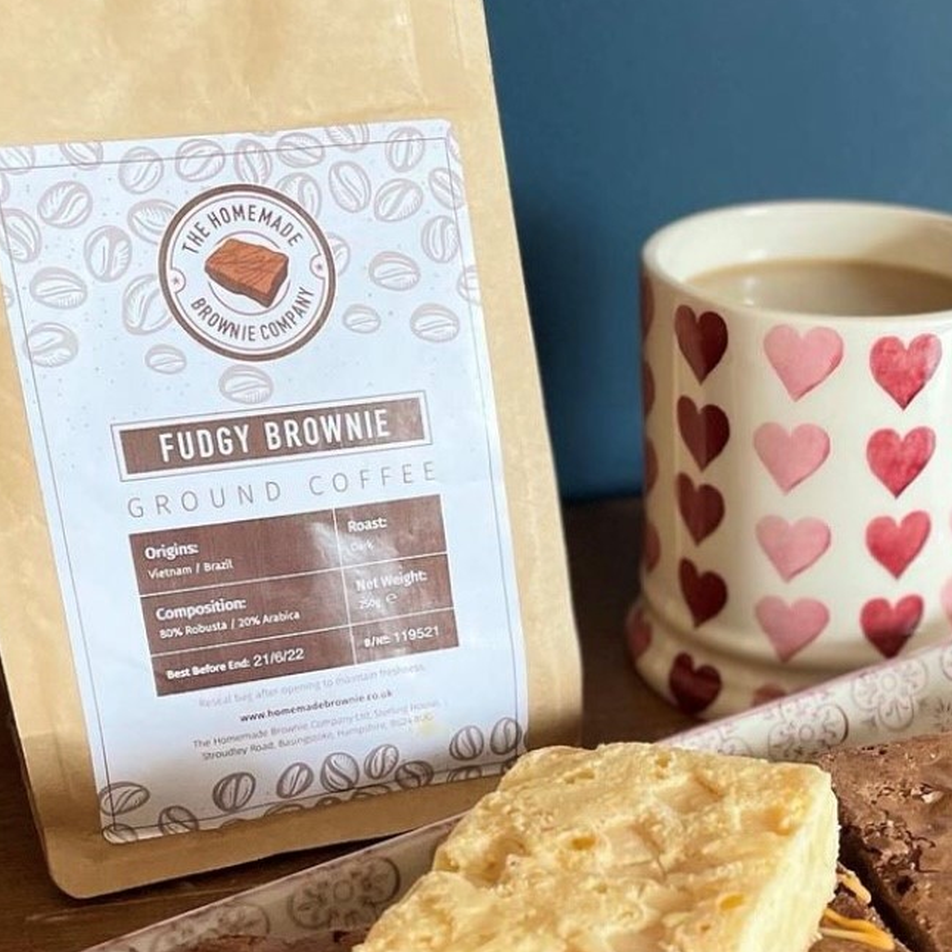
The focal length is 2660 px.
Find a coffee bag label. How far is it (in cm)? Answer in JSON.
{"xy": [266, 464], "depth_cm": 47.3}
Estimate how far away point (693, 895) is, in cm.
40.8
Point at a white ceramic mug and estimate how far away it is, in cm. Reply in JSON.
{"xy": [848, 439], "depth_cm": 50.8}
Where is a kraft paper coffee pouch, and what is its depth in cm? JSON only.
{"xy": [224, 316], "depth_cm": 46.8}
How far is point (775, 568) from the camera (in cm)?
52.5
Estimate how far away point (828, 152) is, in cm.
60.0
